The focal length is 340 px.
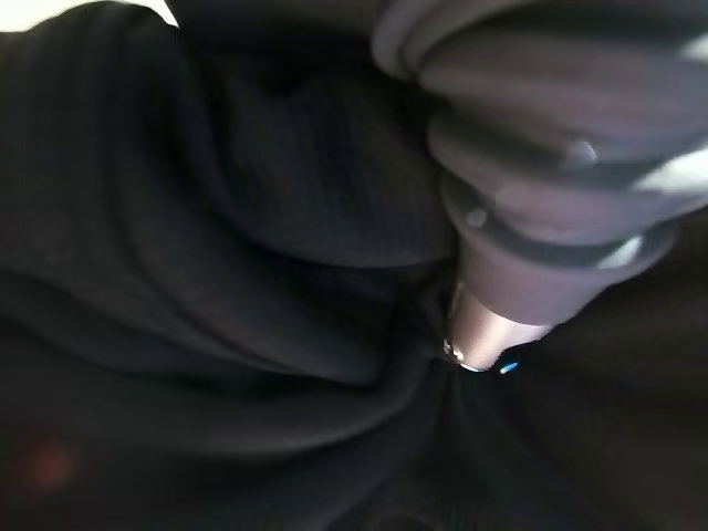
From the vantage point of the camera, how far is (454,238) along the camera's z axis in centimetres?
6.5

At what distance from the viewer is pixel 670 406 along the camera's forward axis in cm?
8.3

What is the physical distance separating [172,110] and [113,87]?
10mm

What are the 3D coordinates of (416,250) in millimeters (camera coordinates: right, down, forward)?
(11, -7, 66)

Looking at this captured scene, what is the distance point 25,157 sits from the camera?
0.201 feet

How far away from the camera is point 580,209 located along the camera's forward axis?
0.04 meters

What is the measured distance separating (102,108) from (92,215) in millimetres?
19

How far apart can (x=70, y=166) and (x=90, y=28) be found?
26 millimetres

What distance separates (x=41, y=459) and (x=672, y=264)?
0.14 meters

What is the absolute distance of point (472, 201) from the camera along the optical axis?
51mm

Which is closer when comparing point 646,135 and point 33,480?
point 646,135

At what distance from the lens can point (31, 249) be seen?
0.218ft

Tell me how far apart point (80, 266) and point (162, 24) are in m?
0.05

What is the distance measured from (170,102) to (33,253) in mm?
40

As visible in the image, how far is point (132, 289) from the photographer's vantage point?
2.70 inches

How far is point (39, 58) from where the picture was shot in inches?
2.38

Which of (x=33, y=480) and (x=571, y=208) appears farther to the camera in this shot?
(x=33, y=480)

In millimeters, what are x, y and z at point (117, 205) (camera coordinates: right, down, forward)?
(-45, -15, 63)

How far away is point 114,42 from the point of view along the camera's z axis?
2.47 inches

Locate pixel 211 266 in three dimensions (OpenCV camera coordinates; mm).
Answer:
(-29, -4, 67)
